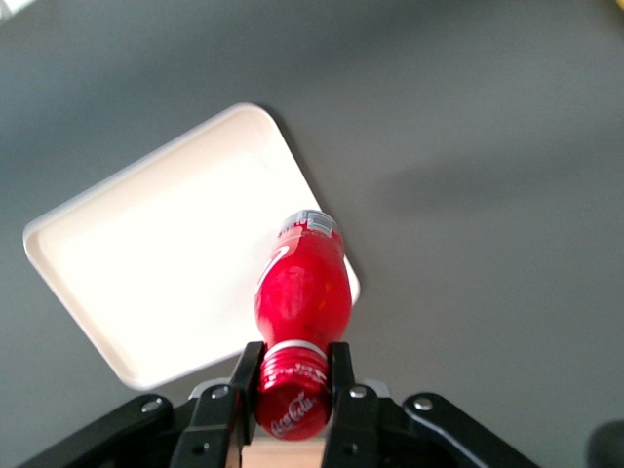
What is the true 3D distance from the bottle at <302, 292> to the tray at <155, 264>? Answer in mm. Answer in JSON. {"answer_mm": 355}
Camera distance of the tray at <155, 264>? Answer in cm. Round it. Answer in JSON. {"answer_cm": 46}
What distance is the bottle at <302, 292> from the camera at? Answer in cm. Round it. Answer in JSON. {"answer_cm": 16}
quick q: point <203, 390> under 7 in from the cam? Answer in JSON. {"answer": true}
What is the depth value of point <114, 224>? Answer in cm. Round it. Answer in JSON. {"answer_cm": 45}
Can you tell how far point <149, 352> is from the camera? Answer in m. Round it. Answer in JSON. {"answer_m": 0.50}
